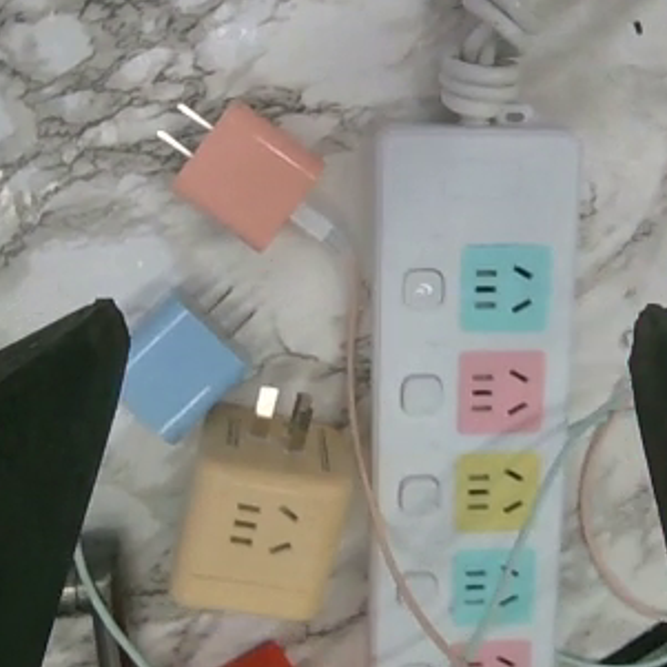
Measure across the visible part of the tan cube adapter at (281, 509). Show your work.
True span ≈ 5.7 cm
Opposite edges: (191, 490), (347, 523)
Span in the image = √((347 - 191)² + (523 - 490)²) = 159 px
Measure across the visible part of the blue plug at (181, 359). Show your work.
True span ≈ 4.3 cm
Opposite edges: (130, 411), (213, 328)
Span in the image = √((213 - 130)² + (411 - 328)²) = 117 px
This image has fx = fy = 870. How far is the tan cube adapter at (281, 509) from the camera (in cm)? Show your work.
Depth = focal length · true span / span in the image = 870 · 5.7 / 159 = 31.2 cm
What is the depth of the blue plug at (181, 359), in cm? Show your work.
Depth = focal length · true span / span in the image = 870 · 4.3 / 117 = 32.0 cm
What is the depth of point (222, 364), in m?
0.325
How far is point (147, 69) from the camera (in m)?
0.331
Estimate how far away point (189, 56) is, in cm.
33.2
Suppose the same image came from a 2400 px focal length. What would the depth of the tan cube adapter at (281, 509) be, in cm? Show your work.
Depth = focal length · true span / span in the image = 2400 · 5.7 / 159 = 86.0 cm
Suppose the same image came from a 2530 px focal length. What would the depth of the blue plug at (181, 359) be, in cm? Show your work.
Depth = focal length · true span / span in the image = 2530 · 4.3 / 117 = 93.0 cm
